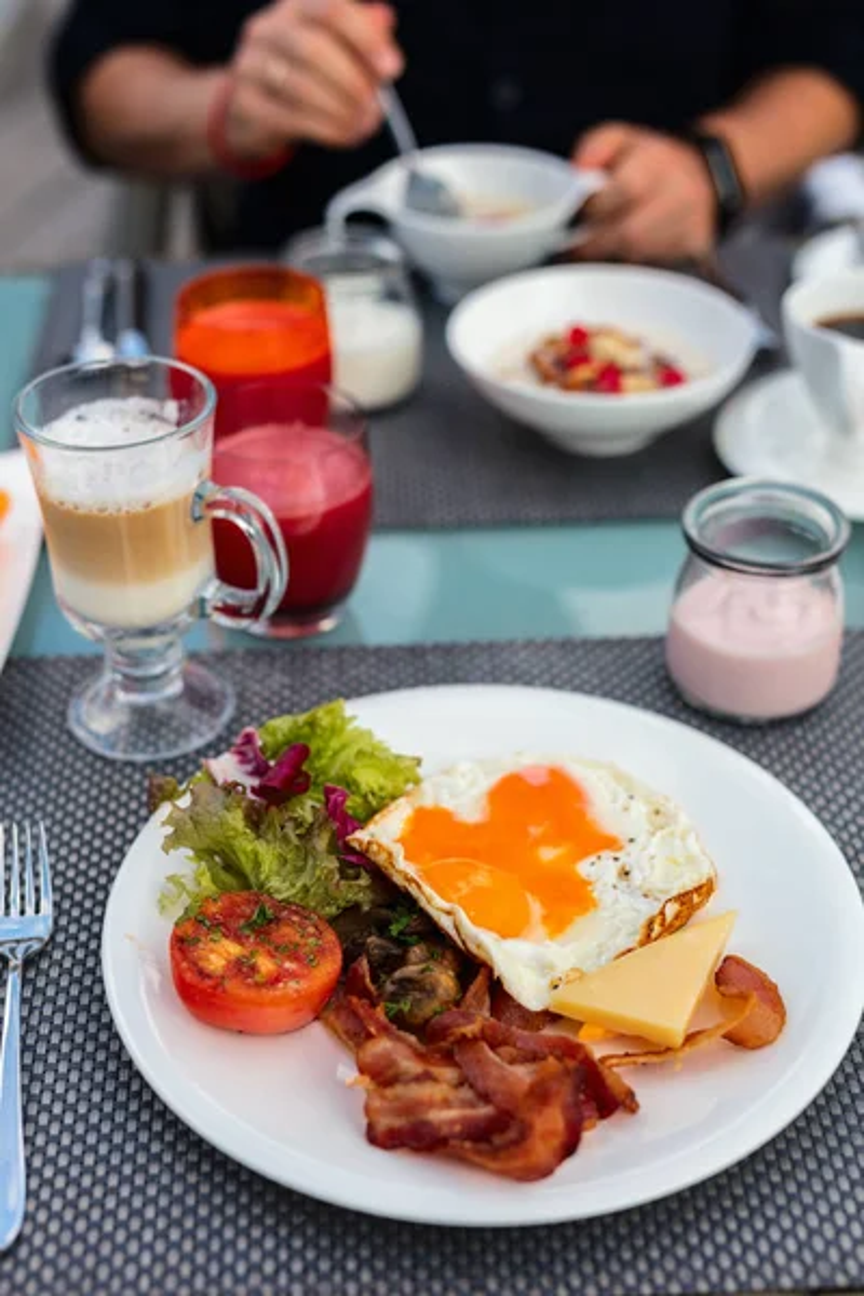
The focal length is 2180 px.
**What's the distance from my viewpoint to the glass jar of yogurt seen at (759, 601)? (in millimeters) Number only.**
808

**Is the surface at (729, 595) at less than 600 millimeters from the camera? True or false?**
False.

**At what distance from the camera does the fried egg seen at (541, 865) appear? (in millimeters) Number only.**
710

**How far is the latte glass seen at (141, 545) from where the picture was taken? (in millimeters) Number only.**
765

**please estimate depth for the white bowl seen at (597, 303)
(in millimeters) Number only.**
1041

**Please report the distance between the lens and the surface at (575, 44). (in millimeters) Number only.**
1250

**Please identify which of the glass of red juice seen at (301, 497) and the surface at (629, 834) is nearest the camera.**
surface at (629, 834)

